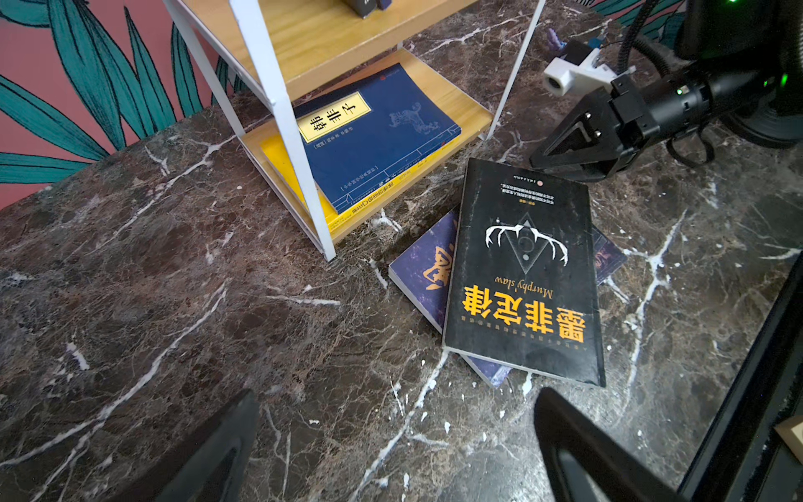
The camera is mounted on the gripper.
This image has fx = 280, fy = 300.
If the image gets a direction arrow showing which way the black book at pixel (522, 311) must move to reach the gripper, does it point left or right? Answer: left
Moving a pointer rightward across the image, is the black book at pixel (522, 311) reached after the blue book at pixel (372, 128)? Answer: yes
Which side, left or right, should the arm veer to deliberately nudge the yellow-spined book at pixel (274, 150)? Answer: left
